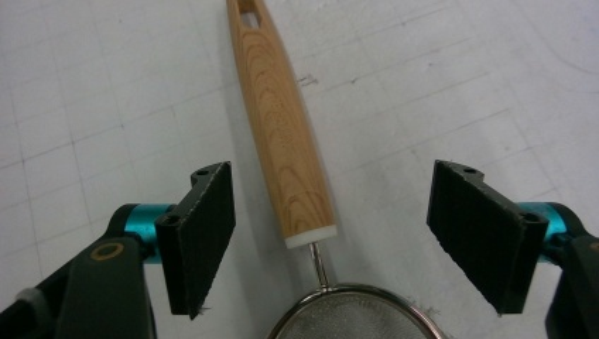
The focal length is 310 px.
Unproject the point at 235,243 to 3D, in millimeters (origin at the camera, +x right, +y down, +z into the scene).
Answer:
(-26, 31, 127)

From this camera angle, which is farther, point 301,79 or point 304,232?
point 301,79

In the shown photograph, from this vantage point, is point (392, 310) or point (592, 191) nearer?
point (392, 310)

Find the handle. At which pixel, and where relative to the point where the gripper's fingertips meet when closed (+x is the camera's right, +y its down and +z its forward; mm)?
(279, 134), offset (-16, -20, 5)

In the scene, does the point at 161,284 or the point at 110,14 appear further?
the point at 110,14

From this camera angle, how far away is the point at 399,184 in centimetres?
13.1

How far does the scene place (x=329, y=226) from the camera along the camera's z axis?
4.33 inches

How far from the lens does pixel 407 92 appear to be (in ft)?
0.46

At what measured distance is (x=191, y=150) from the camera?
0.14m

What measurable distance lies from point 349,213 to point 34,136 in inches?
5.79

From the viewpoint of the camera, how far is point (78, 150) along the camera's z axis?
0.452 feet

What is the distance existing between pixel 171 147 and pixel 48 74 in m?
0.07

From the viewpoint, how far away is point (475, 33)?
0.15m

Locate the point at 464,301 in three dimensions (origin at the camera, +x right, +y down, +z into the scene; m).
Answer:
(0.065, 0.052, 0.119)

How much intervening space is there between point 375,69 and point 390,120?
0.03 meters

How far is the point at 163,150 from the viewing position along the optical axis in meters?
0.14

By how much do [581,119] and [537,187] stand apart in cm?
3.9

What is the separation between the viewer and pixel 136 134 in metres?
0.14
